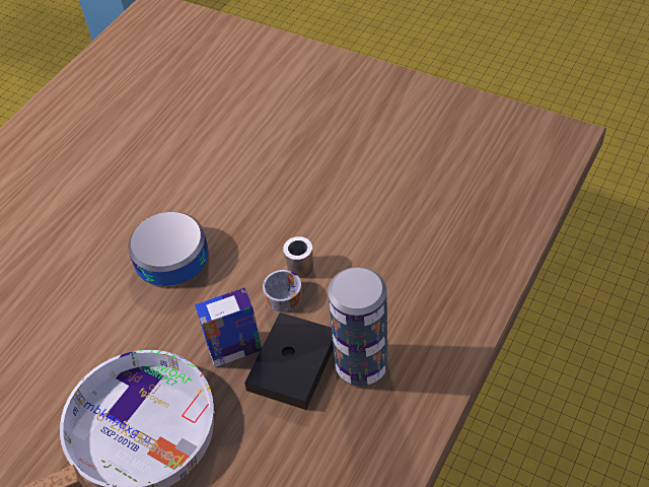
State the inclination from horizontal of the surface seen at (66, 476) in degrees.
0
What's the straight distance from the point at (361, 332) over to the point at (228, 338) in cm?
15
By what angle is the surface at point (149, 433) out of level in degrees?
0
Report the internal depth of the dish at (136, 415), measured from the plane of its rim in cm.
2
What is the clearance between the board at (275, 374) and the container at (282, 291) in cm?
1
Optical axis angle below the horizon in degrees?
51
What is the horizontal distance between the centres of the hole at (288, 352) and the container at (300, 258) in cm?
12
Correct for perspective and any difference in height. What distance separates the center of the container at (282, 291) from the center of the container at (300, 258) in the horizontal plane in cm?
4
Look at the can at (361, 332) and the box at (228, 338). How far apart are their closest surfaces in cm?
8
